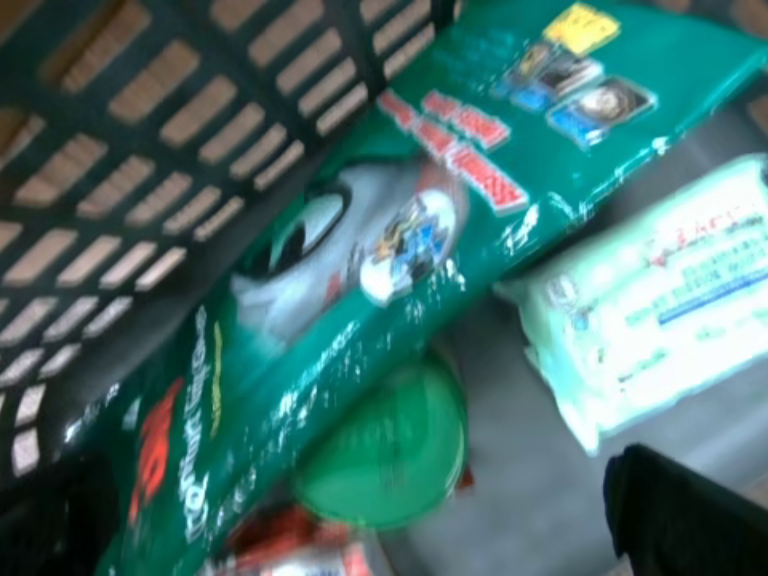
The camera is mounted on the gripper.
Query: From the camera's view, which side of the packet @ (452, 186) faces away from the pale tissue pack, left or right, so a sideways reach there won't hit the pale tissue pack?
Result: left
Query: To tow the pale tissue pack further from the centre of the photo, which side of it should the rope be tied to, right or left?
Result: right
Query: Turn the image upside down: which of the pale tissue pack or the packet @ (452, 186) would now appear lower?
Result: the packet
